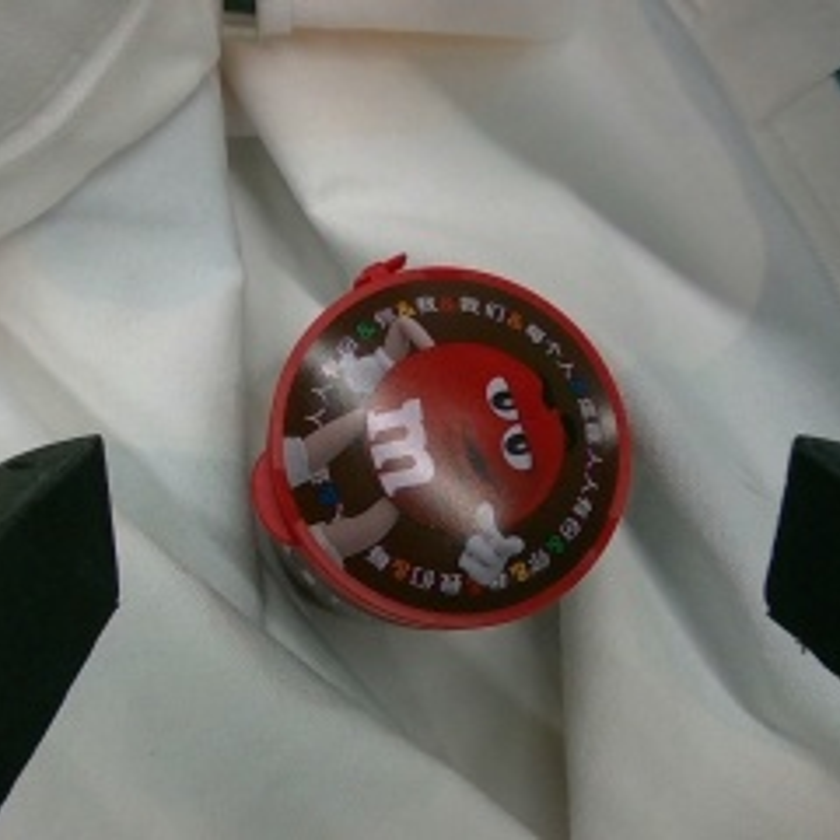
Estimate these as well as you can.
grip width for the round red candy tin:
6 cm.
the round red candy tin depth value:
13 cm.
